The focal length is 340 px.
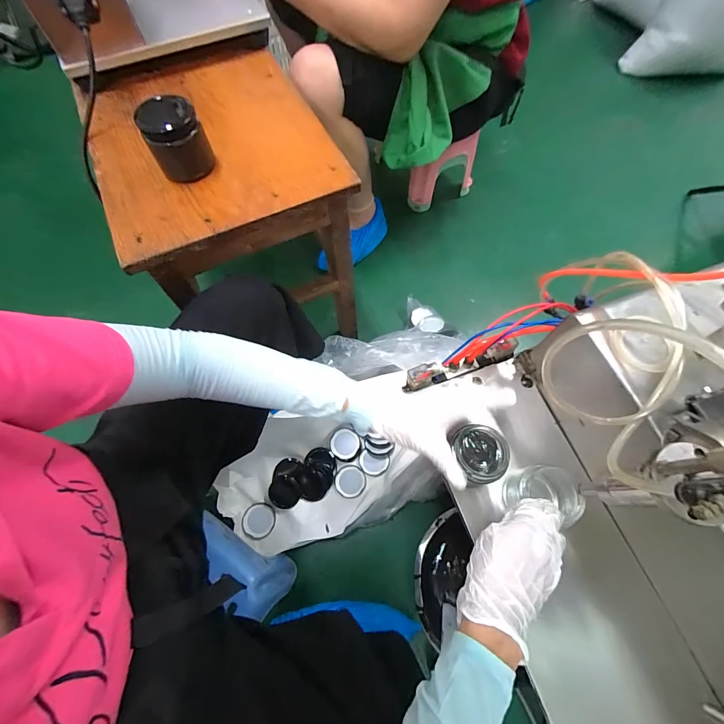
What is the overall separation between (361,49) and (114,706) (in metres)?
0.865

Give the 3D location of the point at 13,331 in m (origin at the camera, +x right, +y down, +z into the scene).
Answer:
(-0.212, -0.018, 0.210)

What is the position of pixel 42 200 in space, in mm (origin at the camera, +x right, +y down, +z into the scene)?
(-1109, -560, 1196)

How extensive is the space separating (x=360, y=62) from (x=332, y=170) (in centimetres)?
34.7

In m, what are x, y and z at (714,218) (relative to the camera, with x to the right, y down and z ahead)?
(0.996, -0.405, 0.974)

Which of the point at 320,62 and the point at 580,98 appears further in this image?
the point at 580,98

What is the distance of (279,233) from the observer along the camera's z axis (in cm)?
45.5

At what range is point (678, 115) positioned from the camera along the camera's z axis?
119.0cm

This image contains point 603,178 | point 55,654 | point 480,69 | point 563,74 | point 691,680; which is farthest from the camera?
point 563,74

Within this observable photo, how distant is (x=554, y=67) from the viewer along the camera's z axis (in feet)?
4.191

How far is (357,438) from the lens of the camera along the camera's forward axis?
2.440 ft

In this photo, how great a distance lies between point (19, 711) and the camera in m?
0.168

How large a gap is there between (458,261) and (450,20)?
1.807ft

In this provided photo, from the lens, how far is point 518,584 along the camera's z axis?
28.7cm

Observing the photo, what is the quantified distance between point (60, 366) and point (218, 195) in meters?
0.289

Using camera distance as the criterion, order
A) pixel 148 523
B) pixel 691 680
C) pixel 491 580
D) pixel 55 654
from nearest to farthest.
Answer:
1. pixel 55 654
2. pixel 491 580
3. pixel 148 523
4. pixel 691 680

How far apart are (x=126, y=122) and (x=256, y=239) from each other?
10.32 inches

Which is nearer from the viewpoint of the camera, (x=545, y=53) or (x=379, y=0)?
(x=379, y=0)

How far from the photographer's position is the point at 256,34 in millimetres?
530

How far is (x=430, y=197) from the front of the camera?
3.227ft

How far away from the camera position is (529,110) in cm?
112.5

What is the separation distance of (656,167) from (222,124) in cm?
137.5
